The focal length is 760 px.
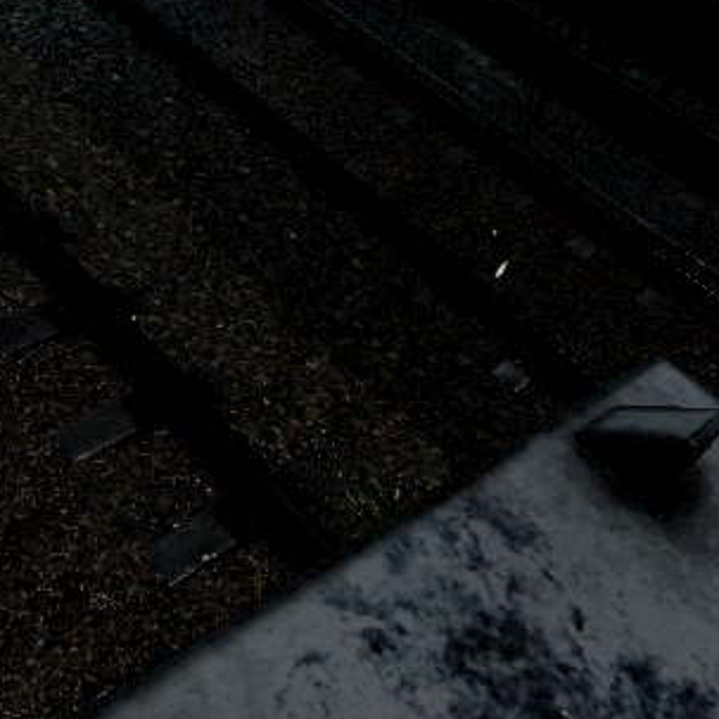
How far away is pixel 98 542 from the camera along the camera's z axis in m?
3.17

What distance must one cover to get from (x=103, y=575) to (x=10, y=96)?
4134mm

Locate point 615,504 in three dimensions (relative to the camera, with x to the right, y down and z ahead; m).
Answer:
(0.70, 0.40, 2.03)

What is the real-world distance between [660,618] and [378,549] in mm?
709

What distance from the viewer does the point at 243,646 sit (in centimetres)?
144

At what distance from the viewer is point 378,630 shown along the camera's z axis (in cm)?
154

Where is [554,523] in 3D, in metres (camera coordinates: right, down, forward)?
(0.50, 0.42, 1.91)

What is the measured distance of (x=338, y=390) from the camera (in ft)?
14.4

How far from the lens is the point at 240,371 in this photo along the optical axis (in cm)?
418

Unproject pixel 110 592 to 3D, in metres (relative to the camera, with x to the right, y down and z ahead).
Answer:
(-0.99, 0.93, 3.02)

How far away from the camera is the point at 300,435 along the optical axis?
3.95m

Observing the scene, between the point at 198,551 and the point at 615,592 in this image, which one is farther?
the point at 198,551

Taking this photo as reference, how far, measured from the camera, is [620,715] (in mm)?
1550

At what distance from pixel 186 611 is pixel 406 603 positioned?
1714mm

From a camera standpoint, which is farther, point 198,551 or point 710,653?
point 198,551

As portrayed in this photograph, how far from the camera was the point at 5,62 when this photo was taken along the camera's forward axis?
20.1 feet

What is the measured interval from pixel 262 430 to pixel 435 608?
2.34 metres

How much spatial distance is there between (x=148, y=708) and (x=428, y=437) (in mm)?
3155

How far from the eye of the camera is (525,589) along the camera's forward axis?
1.73m

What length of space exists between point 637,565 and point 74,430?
2.61 meters
